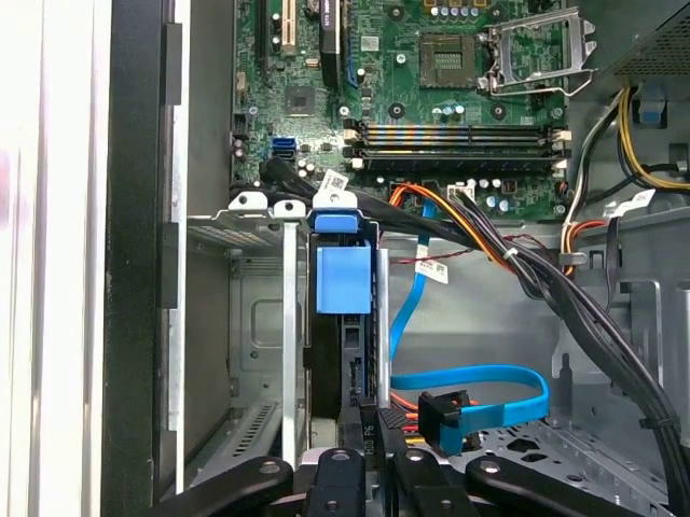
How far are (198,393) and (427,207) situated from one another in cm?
17.5

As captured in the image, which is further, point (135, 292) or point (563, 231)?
point (563, 231)

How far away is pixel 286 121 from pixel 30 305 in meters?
0.240

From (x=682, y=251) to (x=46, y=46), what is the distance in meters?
0.453

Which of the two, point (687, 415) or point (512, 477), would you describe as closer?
point (512, 477)

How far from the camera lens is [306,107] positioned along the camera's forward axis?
0.312 metres

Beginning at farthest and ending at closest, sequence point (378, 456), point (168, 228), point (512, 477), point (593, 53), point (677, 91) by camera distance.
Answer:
point (677, 91), point (593, 53), point (168, 228), point (378, 456), point (512, 477)

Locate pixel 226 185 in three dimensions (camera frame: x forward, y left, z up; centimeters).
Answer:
(29.2, 8.0, 5.4)

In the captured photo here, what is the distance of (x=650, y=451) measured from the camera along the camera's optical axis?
231mm

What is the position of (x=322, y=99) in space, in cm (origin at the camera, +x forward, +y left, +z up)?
(31.3, 1.5, 12.2)

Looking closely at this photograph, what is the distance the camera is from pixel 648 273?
0.230 meters

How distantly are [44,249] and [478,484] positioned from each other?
0.351 meters

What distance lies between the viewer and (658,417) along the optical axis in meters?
0.190

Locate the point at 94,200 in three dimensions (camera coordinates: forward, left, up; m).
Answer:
(0.328, 0.193, 0.050)

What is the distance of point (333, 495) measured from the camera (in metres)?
0.091

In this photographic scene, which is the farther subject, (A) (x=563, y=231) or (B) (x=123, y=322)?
(A) (x=563, y=231)

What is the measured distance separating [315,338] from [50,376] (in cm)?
26.6

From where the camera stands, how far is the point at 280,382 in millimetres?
318

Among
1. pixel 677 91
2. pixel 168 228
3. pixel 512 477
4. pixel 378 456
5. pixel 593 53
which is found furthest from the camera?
pixel 677 91

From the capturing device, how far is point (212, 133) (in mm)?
254

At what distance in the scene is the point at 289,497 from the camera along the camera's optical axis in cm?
10.2

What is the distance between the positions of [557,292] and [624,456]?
113mm

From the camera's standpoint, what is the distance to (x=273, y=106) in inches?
12.30
